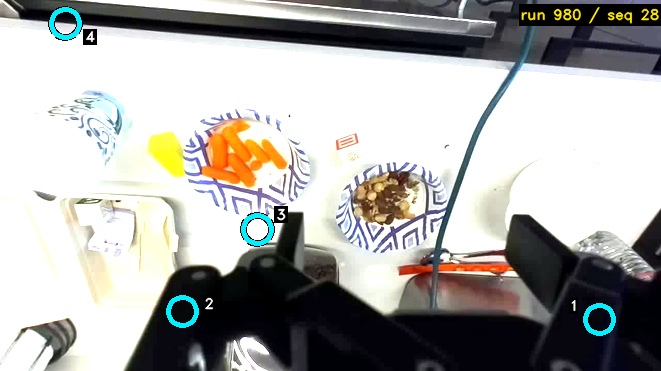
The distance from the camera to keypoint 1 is 3 in.
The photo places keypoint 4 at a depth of 16 in.
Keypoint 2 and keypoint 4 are 18 in apart.
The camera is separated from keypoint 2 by 4 in.
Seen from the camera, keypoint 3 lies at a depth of 22 in.
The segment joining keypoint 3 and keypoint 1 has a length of 20 in.
